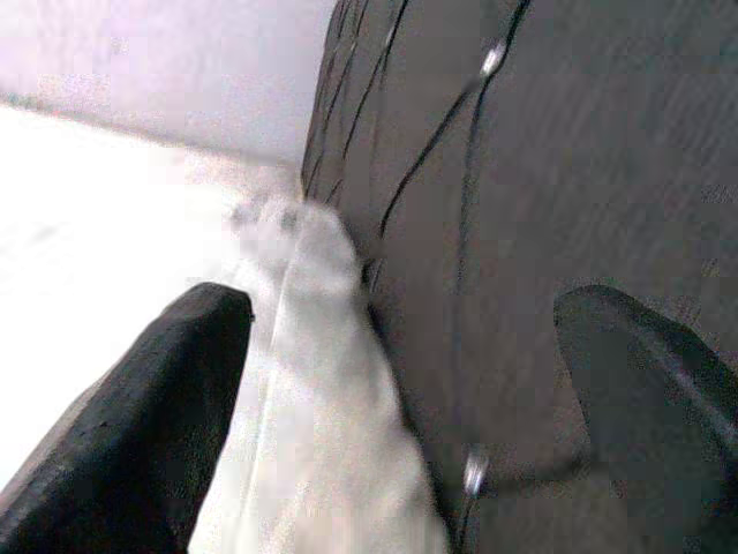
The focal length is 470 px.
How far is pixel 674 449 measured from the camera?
0.220 ft

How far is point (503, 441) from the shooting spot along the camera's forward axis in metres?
0.20

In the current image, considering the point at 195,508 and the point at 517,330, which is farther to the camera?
the point at 517,330

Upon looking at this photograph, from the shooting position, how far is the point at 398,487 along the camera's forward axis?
0.699 ft

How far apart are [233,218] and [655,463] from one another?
0.38m

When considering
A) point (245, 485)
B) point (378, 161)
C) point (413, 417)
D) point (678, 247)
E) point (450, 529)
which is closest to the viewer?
point (678, 247)

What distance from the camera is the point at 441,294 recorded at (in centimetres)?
27.9

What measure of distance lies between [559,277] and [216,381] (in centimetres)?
14.1

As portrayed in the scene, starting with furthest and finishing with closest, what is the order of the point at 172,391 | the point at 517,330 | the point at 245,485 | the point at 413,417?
the point at 413,417 > the point at 517,330 > the point at 245,485 > the point at 172,391

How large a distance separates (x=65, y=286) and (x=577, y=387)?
0.28 meters

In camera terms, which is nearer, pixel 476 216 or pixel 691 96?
pixel 691 96

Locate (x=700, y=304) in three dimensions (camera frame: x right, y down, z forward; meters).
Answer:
(0.087, 0.008, 0.124)

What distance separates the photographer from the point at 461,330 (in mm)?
248

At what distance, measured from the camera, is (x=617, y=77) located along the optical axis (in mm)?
168

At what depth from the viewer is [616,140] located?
163 millimetres

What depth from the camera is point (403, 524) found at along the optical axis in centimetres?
19.7

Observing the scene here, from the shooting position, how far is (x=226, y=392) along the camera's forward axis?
0.283ft

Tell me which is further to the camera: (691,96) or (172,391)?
(691,96)

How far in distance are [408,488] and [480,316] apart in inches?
3.44

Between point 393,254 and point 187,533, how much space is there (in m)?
0.31

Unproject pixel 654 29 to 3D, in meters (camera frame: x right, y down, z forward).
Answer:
(0.094, -0.081, 0.156)

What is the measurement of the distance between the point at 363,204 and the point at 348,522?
0.36 meters

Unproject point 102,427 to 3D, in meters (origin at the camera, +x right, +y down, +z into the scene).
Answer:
(-0.032, 0.019, 0.056)
